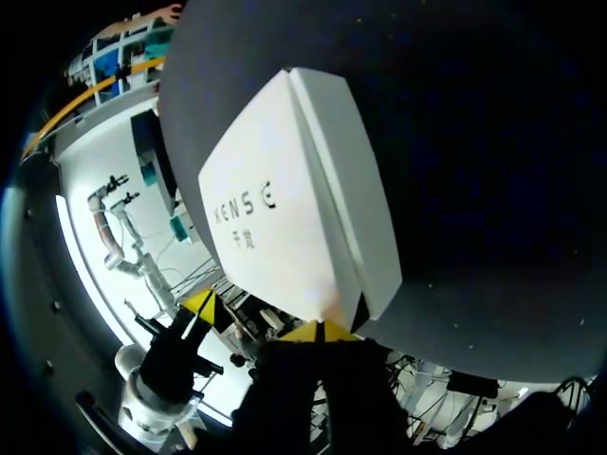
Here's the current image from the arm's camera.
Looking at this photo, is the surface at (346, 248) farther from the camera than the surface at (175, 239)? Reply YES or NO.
NO
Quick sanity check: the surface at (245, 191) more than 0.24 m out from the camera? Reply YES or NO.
NO
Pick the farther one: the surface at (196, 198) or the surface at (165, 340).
the surface at (196, 198)
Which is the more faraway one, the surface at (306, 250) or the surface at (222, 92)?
the surface at (222, 92)
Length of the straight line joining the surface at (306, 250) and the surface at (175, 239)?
approx. 3.162 m
